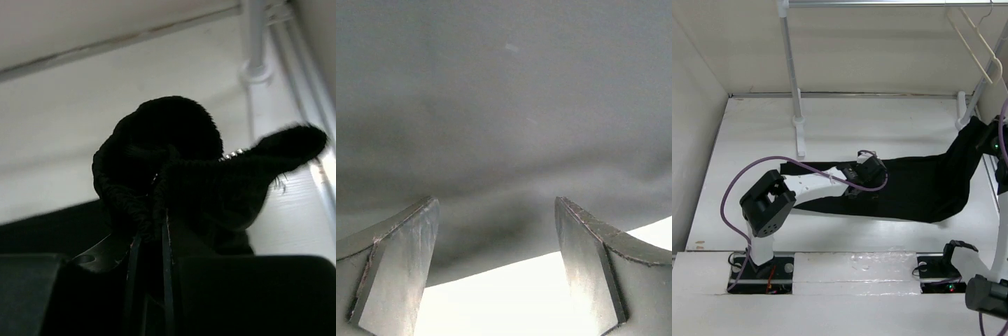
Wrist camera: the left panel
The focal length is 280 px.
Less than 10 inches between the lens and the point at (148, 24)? No
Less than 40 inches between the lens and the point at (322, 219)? Yes
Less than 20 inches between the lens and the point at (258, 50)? Yes
